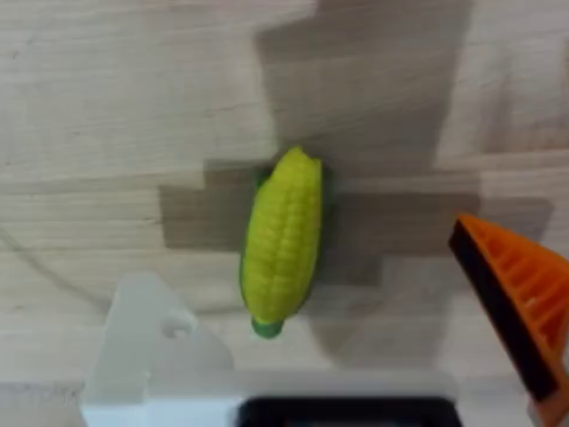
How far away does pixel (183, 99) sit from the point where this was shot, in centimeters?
18.5 centimeters.

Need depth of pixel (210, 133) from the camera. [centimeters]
19.2 centimeters.

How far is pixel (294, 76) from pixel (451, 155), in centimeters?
7.8 centimeters.

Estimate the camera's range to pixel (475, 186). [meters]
0.206 meters.

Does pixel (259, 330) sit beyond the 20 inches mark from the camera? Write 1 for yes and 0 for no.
0

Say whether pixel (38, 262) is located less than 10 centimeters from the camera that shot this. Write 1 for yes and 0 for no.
0

